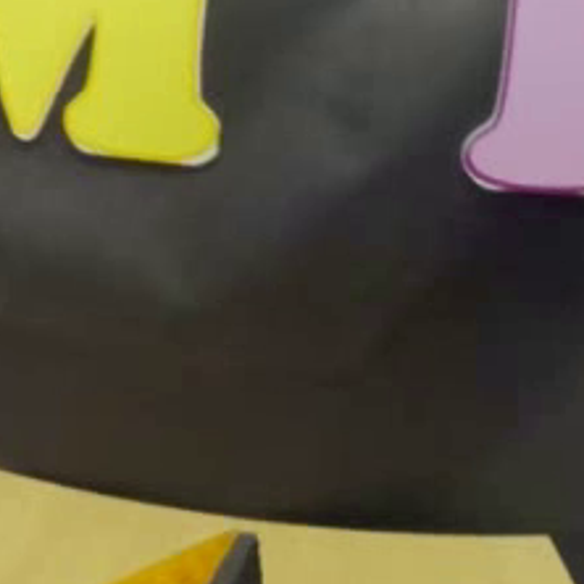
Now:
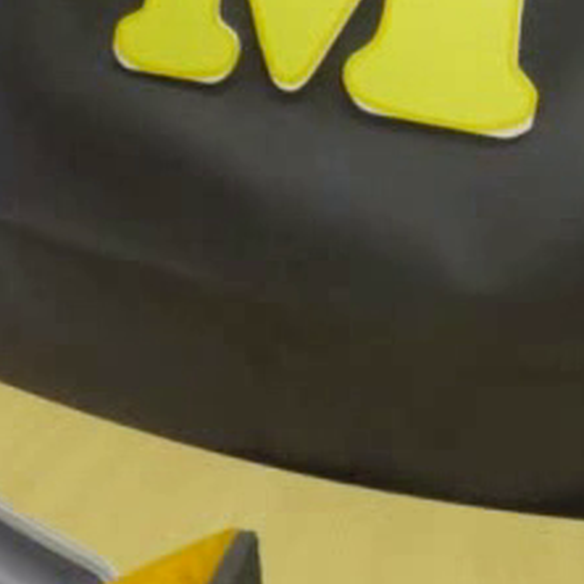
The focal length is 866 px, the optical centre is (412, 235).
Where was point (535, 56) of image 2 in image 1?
[216, 91]
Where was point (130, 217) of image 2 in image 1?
out of view
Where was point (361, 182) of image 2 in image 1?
[85, 215]
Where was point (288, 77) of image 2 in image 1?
[24, 128]
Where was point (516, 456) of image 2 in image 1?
[271, 466]
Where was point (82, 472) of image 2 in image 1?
out of view
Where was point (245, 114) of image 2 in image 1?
out of view
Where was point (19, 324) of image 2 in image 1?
out of view
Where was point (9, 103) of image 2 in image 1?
out of view
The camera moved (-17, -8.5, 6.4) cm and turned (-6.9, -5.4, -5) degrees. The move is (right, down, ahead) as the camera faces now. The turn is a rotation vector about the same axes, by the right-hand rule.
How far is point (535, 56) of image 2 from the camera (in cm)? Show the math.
Match in image 1: (216, 91)
Lens distortion: too large to triangulate
Depth by eye ≈ 64.6 cm
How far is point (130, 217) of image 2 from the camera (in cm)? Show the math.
Match in image 1: out of view, so can't triangulate
Depth by eye ≈ 74.8 cm
